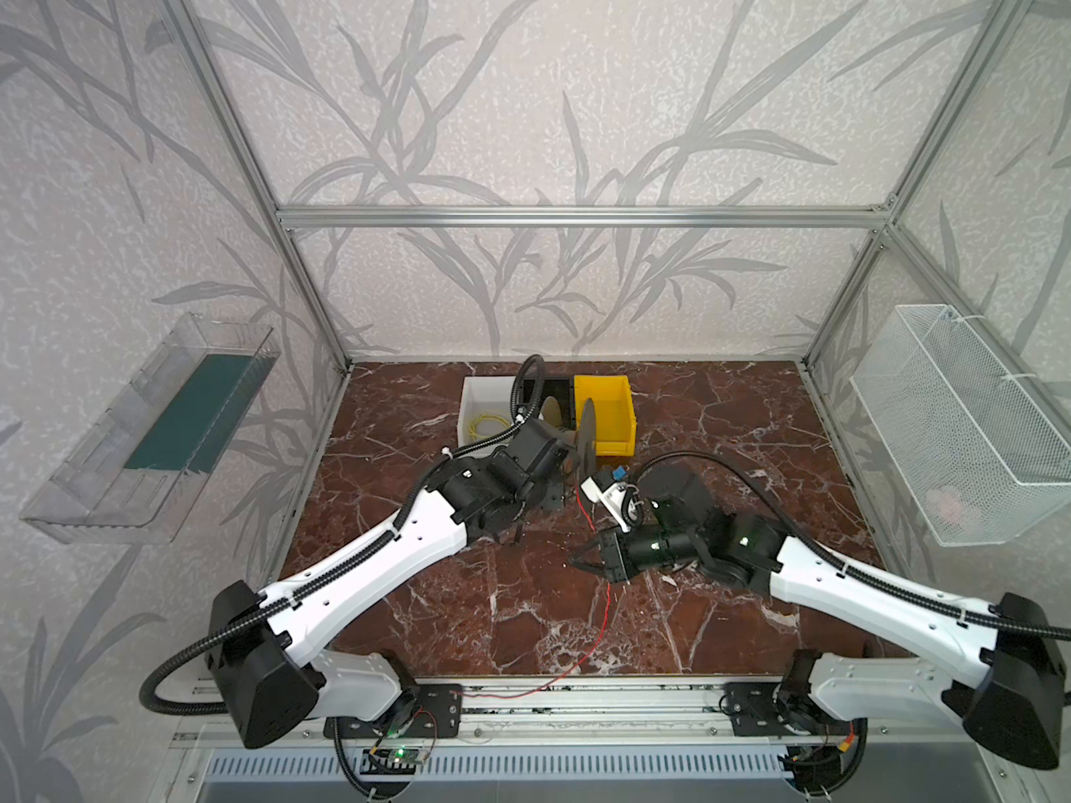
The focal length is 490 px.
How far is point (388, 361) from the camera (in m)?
1.253
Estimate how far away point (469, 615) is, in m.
0.848
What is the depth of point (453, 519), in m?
0.487
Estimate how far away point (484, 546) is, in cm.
92.7
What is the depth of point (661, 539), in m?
0.625
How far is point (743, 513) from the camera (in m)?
0.573
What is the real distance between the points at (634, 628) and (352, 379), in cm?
85.8
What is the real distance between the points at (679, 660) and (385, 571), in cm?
56.8
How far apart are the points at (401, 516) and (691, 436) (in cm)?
76.6
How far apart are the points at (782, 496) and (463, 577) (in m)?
0.646
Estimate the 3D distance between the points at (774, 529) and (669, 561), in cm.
13.4
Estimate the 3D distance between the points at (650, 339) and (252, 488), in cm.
92.7
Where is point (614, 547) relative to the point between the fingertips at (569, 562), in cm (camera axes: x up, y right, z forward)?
4.5, 5.3, -8.0
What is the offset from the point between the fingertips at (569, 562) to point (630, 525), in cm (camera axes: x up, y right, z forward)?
6.6, 7.8, -5.6
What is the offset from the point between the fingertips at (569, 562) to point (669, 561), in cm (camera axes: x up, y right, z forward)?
2.8, 12.2, -8.2
